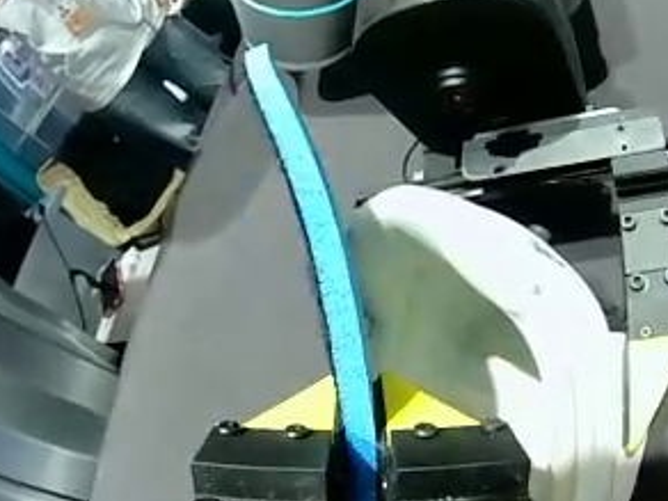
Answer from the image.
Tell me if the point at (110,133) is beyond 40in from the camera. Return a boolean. true
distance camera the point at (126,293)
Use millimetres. 955mm
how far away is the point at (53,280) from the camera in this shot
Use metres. 0.975m
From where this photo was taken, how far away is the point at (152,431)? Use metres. 0.327m
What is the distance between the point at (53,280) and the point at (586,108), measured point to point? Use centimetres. 110.6cm
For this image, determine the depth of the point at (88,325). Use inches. 39.1in
